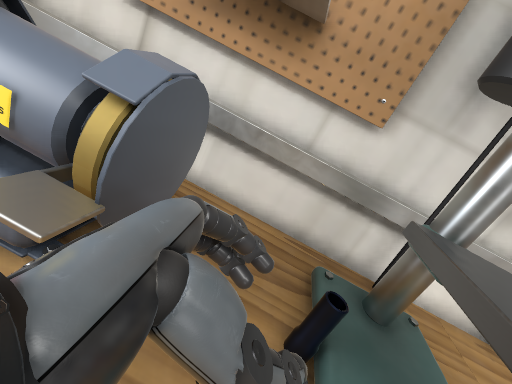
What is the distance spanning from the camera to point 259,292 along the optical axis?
1.167 ft

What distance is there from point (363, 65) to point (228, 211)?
0.367 meters

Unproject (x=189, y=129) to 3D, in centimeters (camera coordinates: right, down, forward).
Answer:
(-7.2, -6.8, 26.8)

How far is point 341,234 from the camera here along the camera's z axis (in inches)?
21.60

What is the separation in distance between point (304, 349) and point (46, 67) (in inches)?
14.43

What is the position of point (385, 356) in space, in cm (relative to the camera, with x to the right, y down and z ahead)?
(16.7, 21.2, 31.7)

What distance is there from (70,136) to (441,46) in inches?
21.60

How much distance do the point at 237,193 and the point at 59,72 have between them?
395 millimetres

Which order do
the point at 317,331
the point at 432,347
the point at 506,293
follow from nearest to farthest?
the point at 506,293 → the point at 317,331 → the point at 432,347

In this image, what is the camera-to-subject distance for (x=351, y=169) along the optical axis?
1.646 ft

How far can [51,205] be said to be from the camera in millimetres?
163

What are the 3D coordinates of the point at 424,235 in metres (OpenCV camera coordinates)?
(0.157, 0.040, 0.229)

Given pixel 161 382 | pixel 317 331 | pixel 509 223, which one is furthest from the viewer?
pixel 509 223

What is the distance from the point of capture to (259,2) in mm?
425

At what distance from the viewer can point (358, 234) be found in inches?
21.30

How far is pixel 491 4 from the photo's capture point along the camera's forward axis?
38.6 cm

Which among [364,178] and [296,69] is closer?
[296,69]

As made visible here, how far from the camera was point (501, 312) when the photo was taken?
14.0 centimetres

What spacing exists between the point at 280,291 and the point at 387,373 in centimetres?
15.9

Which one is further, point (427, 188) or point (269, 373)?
point (427, 188)

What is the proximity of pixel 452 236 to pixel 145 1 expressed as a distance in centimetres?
62.9

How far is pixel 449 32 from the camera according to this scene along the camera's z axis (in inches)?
15.97

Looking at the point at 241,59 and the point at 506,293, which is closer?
the point at 506,293
